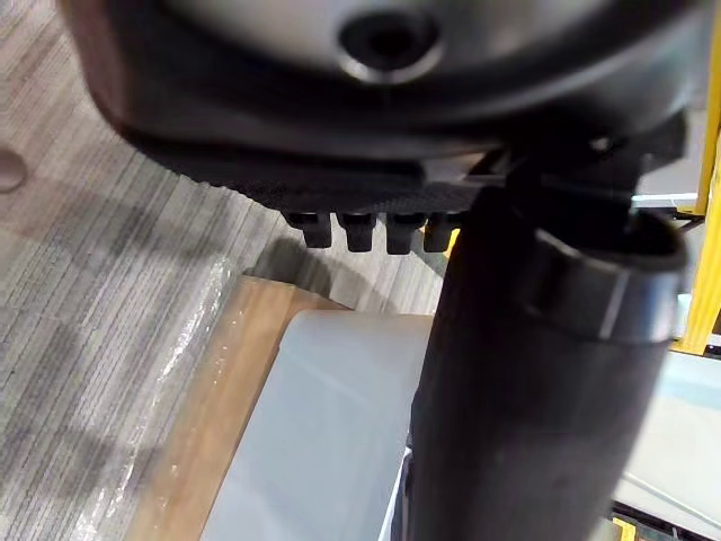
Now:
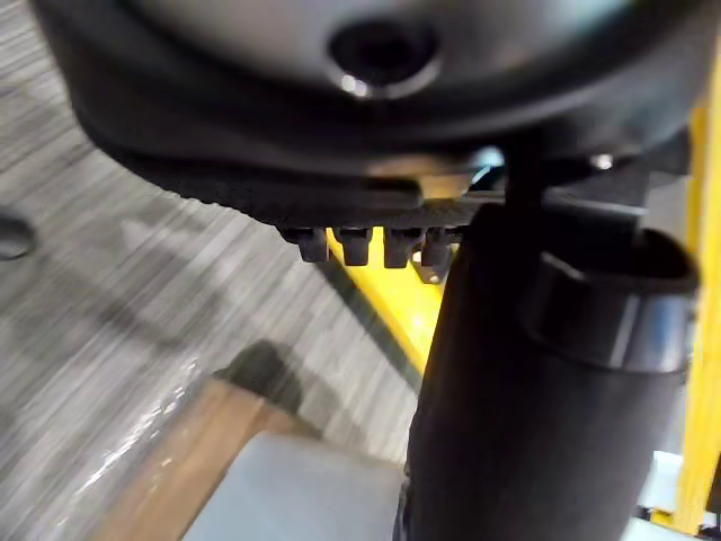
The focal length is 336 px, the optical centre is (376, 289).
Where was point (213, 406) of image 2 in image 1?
[251, 299]
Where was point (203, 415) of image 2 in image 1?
[245, 307]
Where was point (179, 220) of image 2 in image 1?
hidden
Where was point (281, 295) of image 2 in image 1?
hidden
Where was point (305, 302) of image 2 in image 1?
hidden
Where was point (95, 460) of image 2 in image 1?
[163, 357]
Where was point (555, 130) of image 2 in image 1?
on the gripper
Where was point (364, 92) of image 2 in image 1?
moved
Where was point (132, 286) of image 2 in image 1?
[139, 197]
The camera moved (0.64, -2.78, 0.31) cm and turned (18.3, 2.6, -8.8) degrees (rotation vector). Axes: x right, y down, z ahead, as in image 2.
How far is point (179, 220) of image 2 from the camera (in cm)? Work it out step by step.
Same point in image 1: hidden, so can't triangulate
Depth by eye ≈ 61.8 cm
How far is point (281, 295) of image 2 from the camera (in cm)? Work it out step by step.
Same point in image 1: hidden, so can't triangulate
Depth by eye ≈ 78.5 cm
